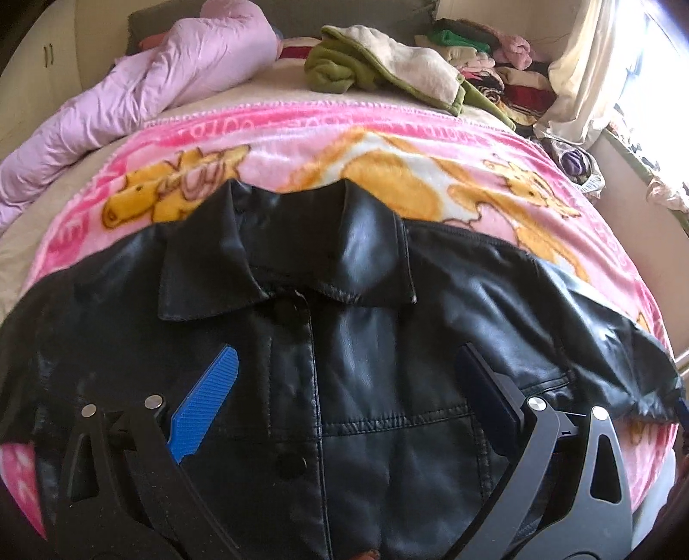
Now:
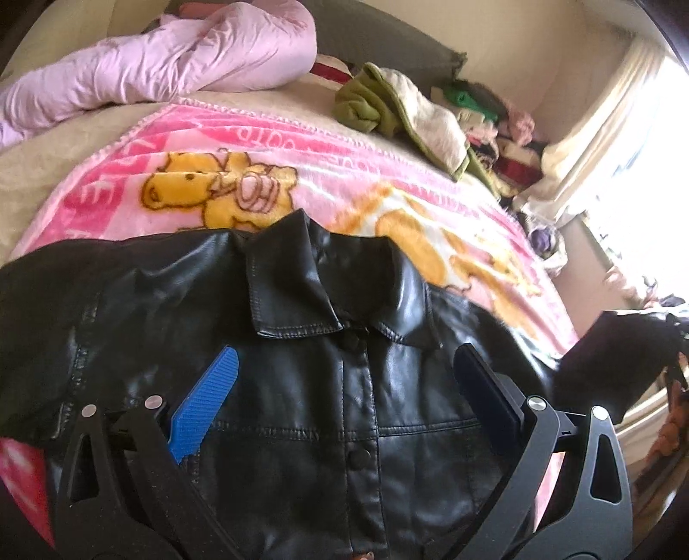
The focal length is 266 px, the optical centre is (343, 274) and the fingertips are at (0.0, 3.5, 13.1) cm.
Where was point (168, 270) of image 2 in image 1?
[101, 275]
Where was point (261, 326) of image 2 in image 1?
[166, 310]
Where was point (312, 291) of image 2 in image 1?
[230, 261]
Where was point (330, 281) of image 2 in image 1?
[269, 245]
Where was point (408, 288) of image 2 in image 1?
[365, 233]
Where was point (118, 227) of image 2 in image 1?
[85, 253]
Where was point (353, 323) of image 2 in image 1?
[288, 288]
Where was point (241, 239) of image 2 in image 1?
[168, 227]
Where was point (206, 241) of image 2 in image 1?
[135, 239]
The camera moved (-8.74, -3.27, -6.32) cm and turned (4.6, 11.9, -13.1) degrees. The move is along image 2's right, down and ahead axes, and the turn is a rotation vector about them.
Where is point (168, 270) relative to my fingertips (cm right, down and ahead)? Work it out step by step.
In image 1: (101, 275)
Lens distortion: too large to triangulate
Estimated depth: about 17.0 cm
Right of the camera: about -13.3 cm
Down from the camera: about -0.3 cm
Offset = (right, down, depth) - fingertips = (-13.3, -0.3, 17.0) - (0.0, 3.5, 13.1) = (-13.3, -3.8, 3.9) cm
If I closed now, would that point be between the fingertips? no
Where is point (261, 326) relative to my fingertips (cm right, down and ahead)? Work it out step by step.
In image 1: (166, 310)
Lens distortion: too large to triangulate
Estimated depth: about 18.3 cm
Right of the camera: about -6.0 cm
Down from the camera: about 3.7 cm
Offset = (right, down, depth) - fingertips = (-6.0, 3.7, 18.3) - (0.0, 3.5, 13.1) = (-6.0, 0.2, 5.2) cm
If I closed now, would that point be between the fingertips? no
